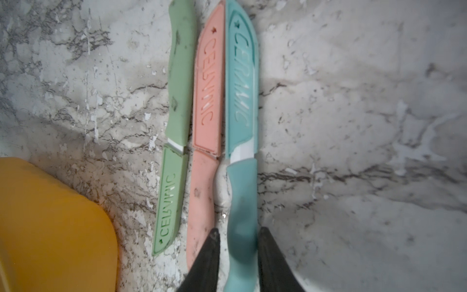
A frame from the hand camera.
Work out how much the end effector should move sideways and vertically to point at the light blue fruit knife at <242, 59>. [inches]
right 0.1 / up 3.4
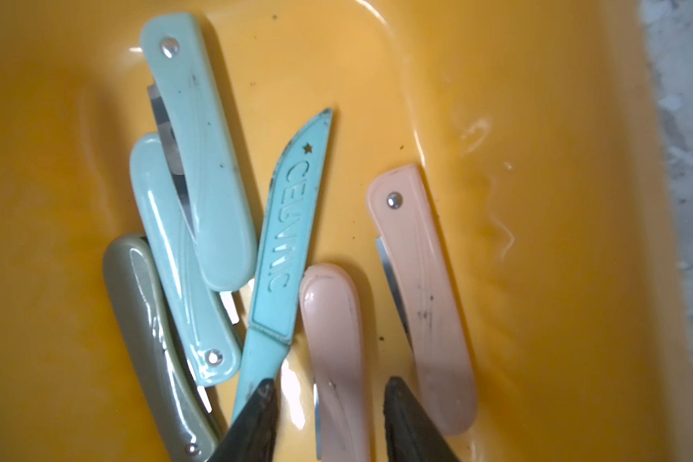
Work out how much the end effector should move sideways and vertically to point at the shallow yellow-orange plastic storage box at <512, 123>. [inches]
right 1.9 / up 3.2
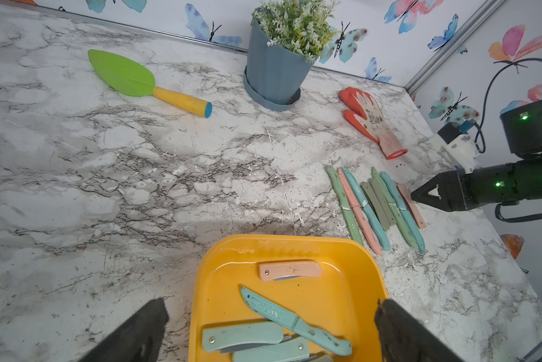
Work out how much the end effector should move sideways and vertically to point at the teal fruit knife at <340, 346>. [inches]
right 3.7 / down 8.2
